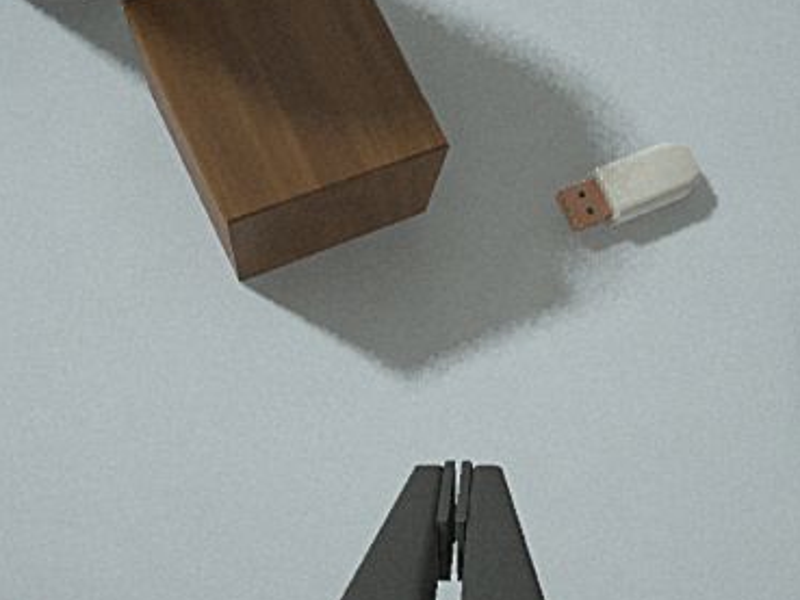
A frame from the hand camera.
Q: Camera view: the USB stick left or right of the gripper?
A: Right
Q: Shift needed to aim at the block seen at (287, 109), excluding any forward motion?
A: Left: 0.041 m; up: 0.059 m
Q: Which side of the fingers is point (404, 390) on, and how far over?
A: Left: 0.019 m
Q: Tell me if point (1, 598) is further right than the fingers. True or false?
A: False
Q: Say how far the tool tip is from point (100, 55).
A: 0.155 m
